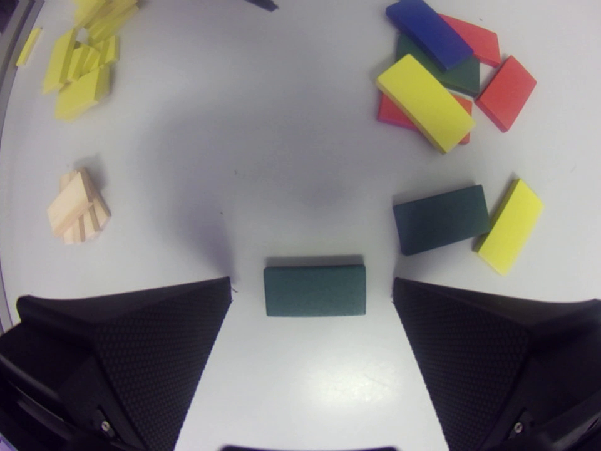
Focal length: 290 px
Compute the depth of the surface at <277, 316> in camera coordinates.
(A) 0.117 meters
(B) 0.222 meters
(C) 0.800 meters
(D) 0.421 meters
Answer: A
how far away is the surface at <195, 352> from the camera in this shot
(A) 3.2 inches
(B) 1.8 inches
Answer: A
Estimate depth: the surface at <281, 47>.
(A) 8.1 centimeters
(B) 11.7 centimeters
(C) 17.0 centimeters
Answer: B
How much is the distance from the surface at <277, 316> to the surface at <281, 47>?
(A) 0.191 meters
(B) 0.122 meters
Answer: B
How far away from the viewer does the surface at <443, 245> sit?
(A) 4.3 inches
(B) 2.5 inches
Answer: A
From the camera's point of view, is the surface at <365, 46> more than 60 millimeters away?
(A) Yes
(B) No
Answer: A
